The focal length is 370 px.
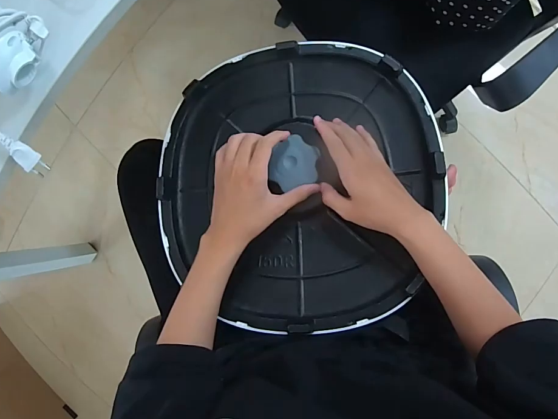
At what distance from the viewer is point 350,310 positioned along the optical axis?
0.454m

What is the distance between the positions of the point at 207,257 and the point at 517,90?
48.8cm

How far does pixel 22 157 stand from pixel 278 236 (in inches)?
13.32

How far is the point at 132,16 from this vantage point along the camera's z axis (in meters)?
1.096

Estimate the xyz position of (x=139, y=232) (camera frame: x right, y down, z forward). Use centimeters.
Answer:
(-23.0, 4.1, 58.3)

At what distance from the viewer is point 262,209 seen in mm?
450

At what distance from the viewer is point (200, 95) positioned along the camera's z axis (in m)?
0.527

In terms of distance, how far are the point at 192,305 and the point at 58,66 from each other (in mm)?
316

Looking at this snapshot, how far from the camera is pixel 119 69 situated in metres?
1.127

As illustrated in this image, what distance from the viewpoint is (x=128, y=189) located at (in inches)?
23.00

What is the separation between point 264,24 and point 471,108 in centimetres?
72.2

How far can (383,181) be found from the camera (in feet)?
1.400

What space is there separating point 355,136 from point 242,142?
14.4 cm

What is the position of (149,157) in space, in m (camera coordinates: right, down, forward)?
(-0.208, -0.080, 0.567)

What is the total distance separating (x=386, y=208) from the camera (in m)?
0.417

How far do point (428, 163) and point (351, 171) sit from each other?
0.358 feet

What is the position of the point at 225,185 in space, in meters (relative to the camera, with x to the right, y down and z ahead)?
(-0.066, -0.029, 0.453)

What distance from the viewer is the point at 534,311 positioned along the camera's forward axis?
3.712ft
